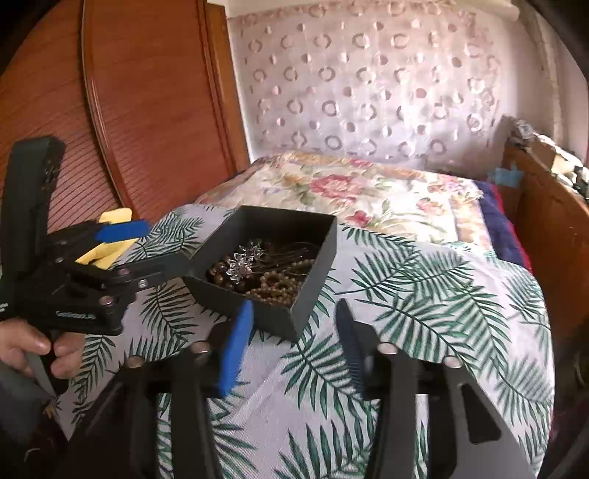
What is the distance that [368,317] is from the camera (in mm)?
205

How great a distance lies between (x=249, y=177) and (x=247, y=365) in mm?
1087

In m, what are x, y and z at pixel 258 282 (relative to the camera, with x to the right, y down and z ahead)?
(-0.038, 0.037, 0.241)

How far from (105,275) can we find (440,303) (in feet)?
0.931

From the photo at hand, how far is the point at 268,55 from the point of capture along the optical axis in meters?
1.482

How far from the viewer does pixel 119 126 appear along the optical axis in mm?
596

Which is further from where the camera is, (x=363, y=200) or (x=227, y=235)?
(x=363, y=200)

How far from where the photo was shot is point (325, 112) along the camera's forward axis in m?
1.708

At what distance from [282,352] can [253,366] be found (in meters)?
0.030

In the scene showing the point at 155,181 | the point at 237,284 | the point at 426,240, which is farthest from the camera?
the point at 155,181

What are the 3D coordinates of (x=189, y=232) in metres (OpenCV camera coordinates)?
(-0.180, -0.028, 0.366)

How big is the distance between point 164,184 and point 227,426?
1041mm

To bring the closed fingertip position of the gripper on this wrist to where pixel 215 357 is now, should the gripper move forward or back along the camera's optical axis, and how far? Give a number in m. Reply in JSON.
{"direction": "back", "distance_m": 0.055}

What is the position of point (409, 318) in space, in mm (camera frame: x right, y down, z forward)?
(115, 68, 195)

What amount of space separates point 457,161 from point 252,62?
2045 millimetres

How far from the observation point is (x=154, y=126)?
0.759 meters

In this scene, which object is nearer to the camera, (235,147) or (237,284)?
(237,284)

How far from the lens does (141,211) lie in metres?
0.814

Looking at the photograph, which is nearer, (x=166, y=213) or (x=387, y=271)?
(x=387, y=271)

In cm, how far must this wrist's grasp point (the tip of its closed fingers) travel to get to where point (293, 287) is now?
9.7

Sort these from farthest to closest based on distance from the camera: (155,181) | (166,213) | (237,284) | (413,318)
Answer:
1. (166,213)
2. (155,181)
3. (237,284)
4. (413,318)

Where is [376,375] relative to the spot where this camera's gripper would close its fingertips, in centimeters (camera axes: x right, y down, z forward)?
(2.8, 0.8, -6.3)

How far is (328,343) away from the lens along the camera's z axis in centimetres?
19.2

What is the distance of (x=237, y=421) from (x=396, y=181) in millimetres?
1166

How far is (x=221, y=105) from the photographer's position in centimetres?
107.2

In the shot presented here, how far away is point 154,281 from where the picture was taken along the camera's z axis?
0.120 meters

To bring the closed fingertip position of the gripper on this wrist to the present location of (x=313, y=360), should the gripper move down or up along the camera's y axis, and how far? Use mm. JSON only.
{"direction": "down", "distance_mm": 62}
